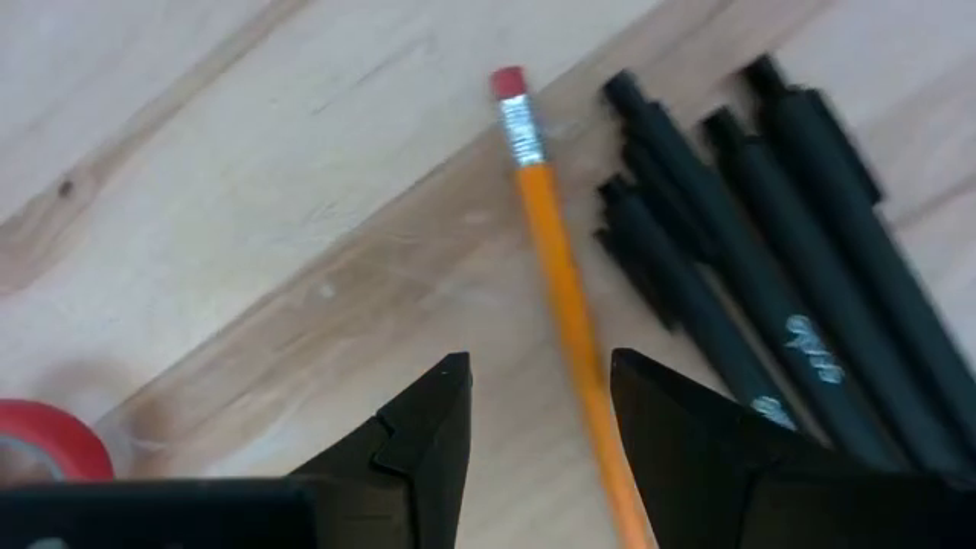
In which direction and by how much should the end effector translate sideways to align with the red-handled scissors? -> My estimate is 103 mm left.
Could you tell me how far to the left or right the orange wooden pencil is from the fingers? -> 6 mm right, more or less.
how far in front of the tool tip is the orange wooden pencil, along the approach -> 5 mm more.
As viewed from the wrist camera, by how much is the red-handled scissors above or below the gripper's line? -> Offset is 13 mm down.
